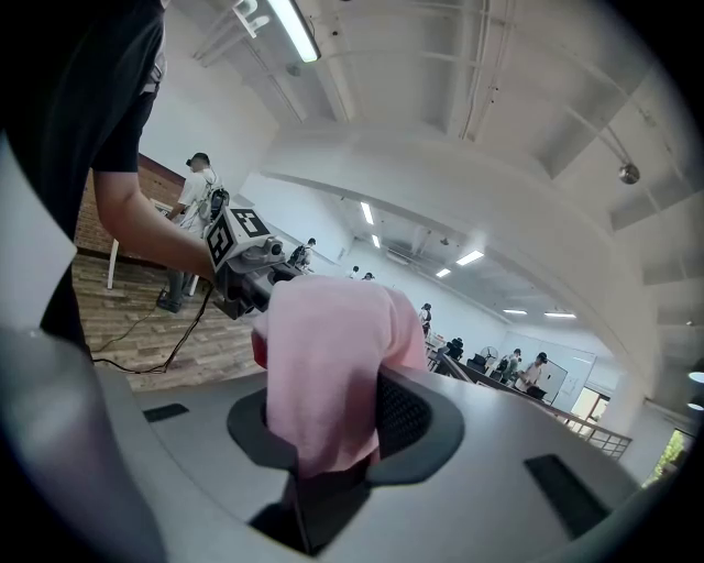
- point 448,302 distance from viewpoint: 5.48 m
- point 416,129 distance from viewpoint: 1.64 m
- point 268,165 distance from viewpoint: 2.23 m
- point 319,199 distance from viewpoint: 4.23 m
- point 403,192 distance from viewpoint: 1.68 m
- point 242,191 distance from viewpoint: 2.34 m
